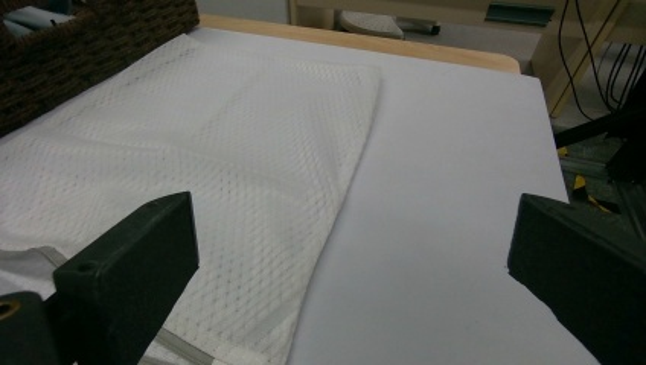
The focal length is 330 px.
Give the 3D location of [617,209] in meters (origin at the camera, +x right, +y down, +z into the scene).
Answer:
(0.938, 0.086, 1.044)

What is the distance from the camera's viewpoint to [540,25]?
1.136 meters

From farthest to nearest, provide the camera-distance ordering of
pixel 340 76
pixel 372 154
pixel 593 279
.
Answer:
pixel 340 76 → pixel 372 154 → pixel 593 279

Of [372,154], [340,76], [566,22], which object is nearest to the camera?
[372,154]

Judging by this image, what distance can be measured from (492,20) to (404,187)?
1.238 meters

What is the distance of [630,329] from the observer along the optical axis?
0.201 feet

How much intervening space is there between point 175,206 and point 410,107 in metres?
0.276

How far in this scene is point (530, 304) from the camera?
0.177 m

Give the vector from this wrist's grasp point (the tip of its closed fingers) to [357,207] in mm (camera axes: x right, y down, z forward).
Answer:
(15, 11, 117)

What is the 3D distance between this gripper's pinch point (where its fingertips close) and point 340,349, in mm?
93

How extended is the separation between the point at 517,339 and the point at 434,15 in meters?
1.339

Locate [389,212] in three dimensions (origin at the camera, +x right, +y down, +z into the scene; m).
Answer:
(0.046, 0.021, 0.226)

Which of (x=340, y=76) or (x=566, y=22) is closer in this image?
(x=340, y=76)

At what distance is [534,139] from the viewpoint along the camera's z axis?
0.922 feet

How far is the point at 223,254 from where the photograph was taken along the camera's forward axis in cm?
20.3

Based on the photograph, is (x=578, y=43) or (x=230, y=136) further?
(x=578, y=43)

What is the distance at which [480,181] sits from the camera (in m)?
0.245

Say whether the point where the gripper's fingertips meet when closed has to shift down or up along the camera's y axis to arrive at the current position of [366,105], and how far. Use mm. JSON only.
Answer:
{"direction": "up", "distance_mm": 79}

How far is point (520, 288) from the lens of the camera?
0.184 metres

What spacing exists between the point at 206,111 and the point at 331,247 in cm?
18.8

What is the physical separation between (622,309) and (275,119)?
27.2 centimetres

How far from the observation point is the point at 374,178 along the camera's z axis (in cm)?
24.8

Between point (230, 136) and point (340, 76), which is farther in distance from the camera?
point (340, 76)

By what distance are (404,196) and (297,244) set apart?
8.4 centimetres

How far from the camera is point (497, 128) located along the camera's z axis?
0.958 feet

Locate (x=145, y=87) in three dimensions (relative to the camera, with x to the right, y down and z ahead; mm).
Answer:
(-185, -99, 344)

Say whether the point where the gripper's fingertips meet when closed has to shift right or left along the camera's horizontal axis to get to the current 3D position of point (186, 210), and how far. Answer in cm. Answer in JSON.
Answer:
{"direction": "left", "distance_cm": 4.3}
